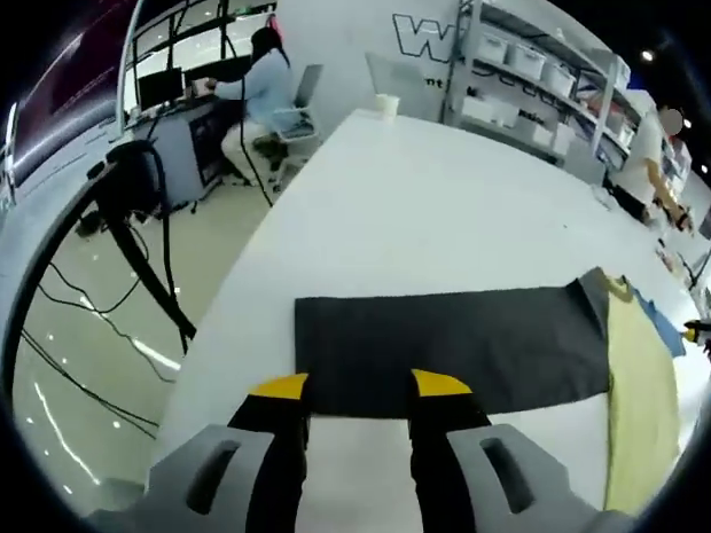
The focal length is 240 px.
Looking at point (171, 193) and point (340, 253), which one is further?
point (171, 193)

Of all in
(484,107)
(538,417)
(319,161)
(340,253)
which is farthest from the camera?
(484,107)

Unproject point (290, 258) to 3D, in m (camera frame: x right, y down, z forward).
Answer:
(-0.060, -0.007, 0.221)

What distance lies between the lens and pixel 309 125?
5.277 feet

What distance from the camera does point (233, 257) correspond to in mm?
1294

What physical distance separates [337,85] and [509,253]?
7.825 feet

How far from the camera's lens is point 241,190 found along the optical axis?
5.810 feet

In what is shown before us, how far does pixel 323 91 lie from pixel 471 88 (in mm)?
1473

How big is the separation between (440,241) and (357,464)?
22.8 centimetres

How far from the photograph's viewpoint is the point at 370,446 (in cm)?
11.8

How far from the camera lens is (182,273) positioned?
3.861ft

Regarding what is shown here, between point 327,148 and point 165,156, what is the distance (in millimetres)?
1712

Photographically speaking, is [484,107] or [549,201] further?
[484,107]

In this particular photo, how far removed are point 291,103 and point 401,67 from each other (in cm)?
94.7

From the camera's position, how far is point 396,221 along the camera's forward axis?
27.4cm

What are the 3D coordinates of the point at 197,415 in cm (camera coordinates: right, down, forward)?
(-10.6, 10.0, 11.5)

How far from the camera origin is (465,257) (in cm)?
24.3

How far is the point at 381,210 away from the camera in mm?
288

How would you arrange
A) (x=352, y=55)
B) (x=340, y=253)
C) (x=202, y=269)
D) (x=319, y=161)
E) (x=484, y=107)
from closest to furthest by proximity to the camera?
(x=340, y=253) → (x=319, y=161) → (x=202, y=269) → (x=484, y=107) → (x=352, y=55)

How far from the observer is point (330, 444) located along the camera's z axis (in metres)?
0.118

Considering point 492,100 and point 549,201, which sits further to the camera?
point 492,100

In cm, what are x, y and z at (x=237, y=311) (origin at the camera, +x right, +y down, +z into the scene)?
(-9.4, 3.6, 17.6)

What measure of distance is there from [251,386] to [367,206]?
9.15 inches
